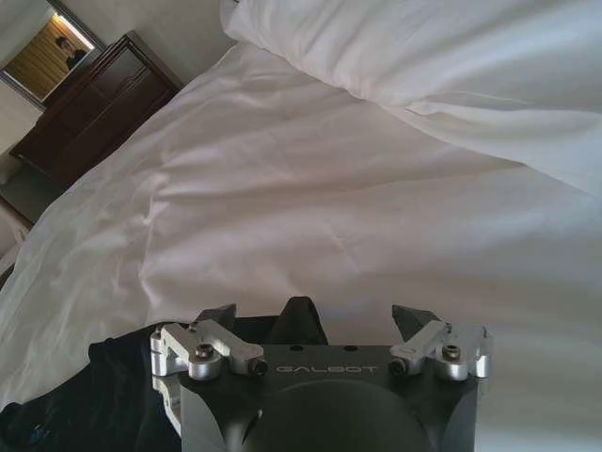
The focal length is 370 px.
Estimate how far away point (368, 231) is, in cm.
28.0
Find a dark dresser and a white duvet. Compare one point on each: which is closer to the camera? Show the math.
Dark dresser: at (92, 113), depth ~ 253.2 cm
White duvet: at (273, 187), depth ~ 41.4 cm
Comparison: 41.4 < 253.2
Answer: white duvet
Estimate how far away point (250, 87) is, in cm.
72.8
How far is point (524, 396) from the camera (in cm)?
15.6
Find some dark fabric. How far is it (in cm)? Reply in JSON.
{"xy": [107, 409], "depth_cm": 35.1}
